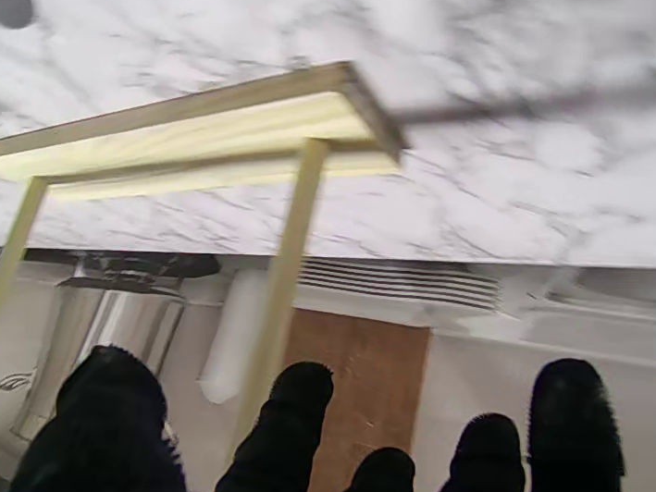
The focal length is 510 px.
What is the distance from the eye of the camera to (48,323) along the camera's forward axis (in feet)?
2.486

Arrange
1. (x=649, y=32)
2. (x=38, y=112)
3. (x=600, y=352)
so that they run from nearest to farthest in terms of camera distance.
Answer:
(x=649, y=32) → (x=38, y=112) → (x=600, y=352)

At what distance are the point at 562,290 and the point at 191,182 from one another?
329 mm

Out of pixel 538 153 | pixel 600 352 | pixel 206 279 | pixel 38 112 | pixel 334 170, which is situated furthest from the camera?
pixel 206 279

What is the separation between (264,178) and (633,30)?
210 mm

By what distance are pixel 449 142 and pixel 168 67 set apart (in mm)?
150

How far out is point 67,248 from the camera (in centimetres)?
76.5

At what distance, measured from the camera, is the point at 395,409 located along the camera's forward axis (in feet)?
1.571

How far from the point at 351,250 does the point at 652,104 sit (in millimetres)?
310

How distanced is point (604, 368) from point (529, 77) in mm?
323

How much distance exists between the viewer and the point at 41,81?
296 mm

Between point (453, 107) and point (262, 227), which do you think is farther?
point (262, 227)

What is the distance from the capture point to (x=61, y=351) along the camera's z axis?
725 mm

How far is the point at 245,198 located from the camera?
1.366 ft

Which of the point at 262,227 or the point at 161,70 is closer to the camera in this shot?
the point at 161,70

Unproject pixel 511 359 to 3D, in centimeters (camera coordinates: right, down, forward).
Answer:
(16.9, 10.5, 46.1)

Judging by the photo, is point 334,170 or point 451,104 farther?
point 334,170

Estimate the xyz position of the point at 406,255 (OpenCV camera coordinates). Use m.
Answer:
(0.075, 0.010, 0.483)

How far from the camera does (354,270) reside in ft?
1.767

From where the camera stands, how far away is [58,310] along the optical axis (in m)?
0.758

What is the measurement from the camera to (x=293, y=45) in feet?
0.745

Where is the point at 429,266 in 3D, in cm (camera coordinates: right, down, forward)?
(9.9, 2.2, 49.8)
